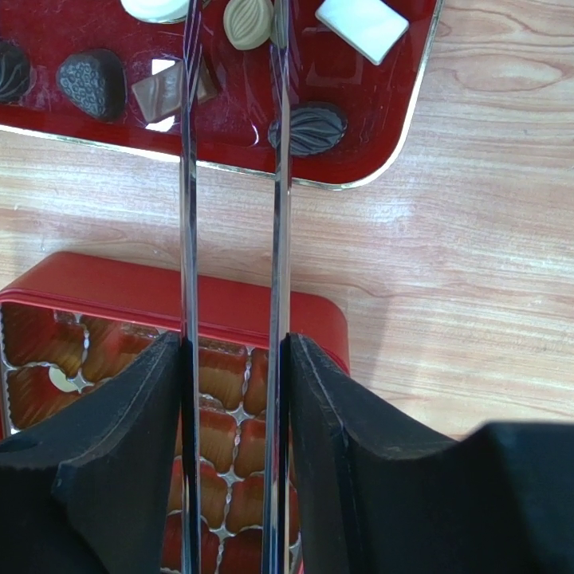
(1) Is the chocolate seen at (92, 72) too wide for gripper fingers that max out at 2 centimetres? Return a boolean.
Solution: True
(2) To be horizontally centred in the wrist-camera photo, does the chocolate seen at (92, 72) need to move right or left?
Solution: Right
